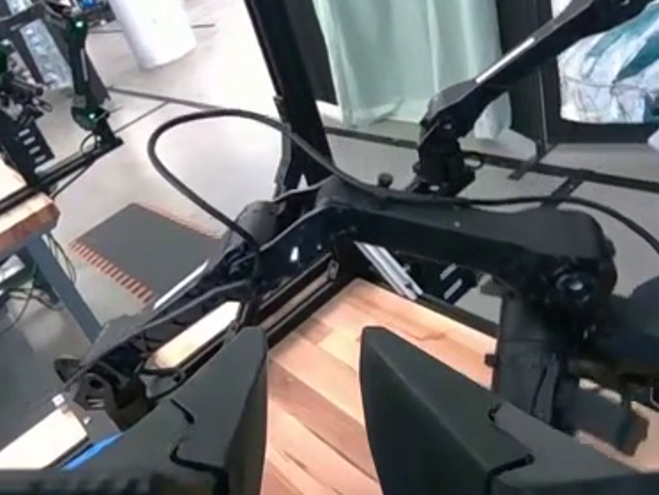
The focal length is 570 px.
straight-line distance the surface at (550,338) to the surface at (647,34) (centimetres): 216
straight-line distance the surface at (638,186) to the surface at (424,89) (centimetres): 134
straight-line distance the surface at (140,487) to the surface at (451,218) (centimetres): 46
camera depth of the surface at (647,34) (centimetres): 220
the surface at (370,460) vs the surface at (140,487) nearer: surface at (140,487)
depth to the surface at (424,89) (centimetres): 329
depth reading for the surface at (451,218) (centimetres): 48
